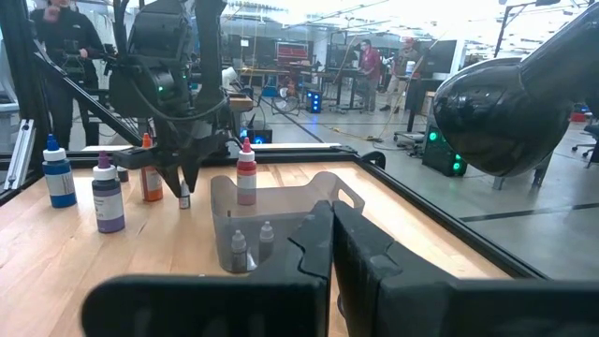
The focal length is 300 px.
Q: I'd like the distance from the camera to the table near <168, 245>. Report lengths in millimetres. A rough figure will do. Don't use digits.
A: Four hundred thirty millimetres
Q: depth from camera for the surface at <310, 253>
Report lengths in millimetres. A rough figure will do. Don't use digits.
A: Sixty-nine millimetres
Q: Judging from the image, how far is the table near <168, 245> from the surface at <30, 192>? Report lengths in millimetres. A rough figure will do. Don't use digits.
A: Three hundred forty-eight millimetres
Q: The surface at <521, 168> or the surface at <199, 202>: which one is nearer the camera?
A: The surface at <521, 168>
